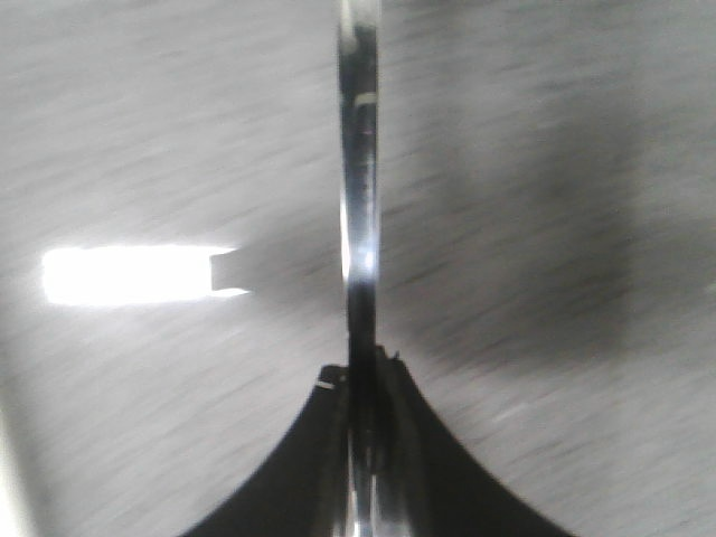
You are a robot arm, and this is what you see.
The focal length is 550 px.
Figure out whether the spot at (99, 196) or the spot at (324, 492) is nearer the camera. spot at (324, 492)
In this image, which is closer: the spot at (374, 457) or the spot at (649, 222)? spot at (374, 457)
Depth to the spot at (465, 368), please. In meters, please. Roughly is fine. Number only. 0.17
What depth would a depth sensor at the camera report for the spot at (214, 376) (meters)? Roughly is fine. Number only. 0.17
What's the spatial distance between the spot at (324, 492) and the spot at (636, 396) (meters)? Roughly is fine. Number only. 0.13
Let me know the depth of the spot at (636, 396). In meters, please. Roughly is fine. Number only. 0.17
